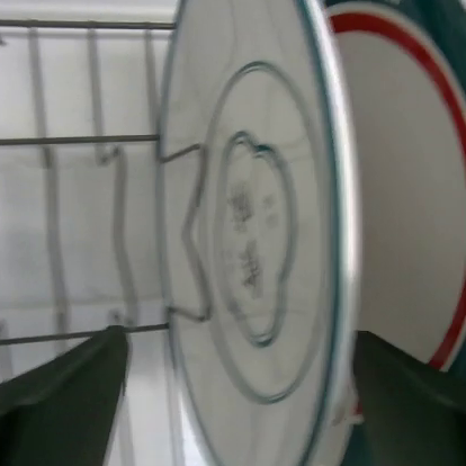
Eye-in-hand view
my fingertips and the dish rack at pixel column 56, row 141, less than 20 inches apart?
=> yes
